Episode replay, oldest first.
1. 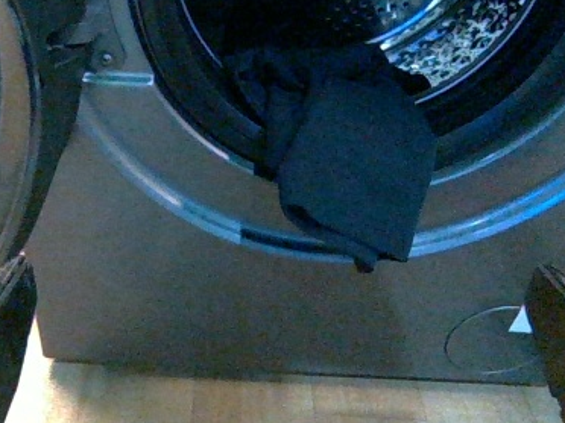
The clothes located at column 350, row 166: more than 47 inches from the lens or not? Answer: No
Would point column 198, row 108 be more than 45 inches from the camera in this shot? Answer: No
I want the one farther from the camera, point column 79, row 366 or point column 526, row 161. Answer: Point column 79, row 366
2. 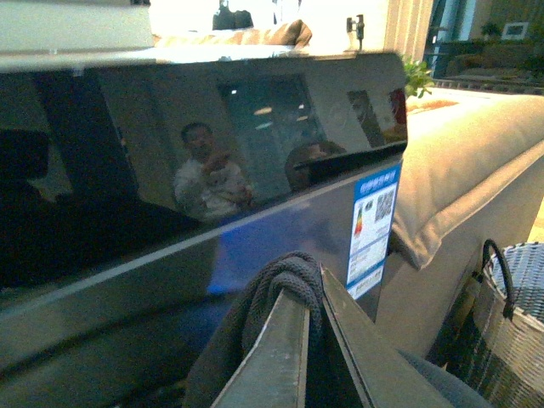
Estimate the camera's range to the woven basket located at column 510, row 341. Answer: About 23.9 inches
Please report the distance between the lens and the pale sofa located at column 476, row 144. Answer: About 24.4 inches
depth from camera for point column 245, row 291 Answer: About 4.0 inches
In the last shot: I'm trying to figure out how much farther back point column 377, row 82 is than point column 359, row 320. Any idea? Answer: About 7.7 inches
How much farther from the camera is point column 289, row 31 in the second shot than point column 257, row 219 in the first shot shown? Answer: 7.9 inches
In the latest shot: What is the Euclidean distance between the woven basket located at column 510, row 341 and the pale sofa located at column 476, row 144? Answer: About 14.2 inches
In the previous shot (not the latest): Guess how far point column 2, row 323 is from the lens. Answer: About 3.3 inches
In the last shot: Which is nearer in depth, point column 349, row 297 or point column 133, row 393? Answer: Point column 349, row 297
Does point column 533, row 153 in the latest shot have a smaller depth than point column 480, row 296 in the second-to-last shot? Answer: No
